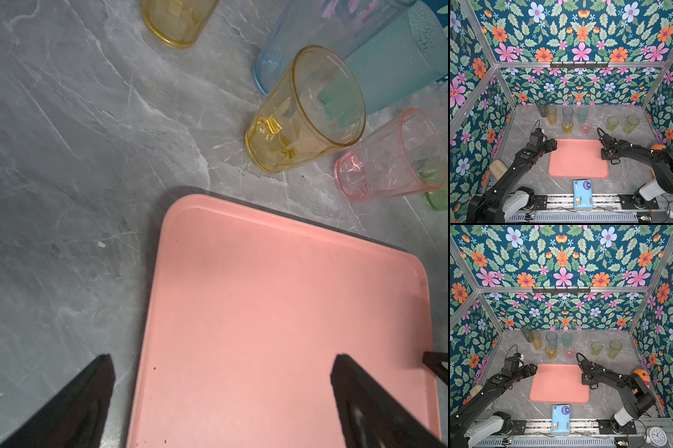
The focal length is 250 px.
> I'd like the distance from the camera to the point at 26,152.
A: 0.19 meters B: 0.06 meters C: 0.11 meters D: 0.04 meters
A
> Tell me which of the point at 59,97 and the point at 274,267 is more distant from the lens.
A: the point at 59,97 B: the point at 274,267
B
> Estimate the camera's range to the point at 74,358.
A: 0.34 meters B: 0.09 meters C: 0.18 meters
C
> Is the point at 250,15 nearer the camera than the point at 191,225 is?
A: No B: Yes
A
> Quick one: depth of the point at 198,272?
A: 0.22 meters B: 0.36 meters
A
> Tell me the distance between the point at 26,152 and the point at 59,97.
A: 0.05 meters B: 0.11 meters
A
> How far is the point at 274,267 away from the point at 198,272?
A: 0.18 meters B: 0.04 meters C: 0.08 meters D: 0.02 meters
C
